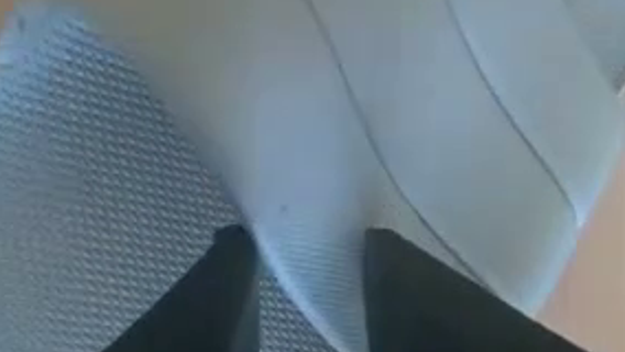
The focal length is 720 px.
| viewer distance to the spot at pixel (355, 265) | 4.5 inches |
| distance camera to the spot at pixel (278, 91) | 4.3 inches |
| range to the spot at pixel (390, 295) | 3.6 inches |
| range to the spot at pixel (218, 344) | 2.7 inches |
| depth at the spot at pixel (390, 339) | 3.7 inches |
| far object the spot at pixel (516, 324) vs the spot at pixel (311, 73) | The spot at pixel (311, 73) |
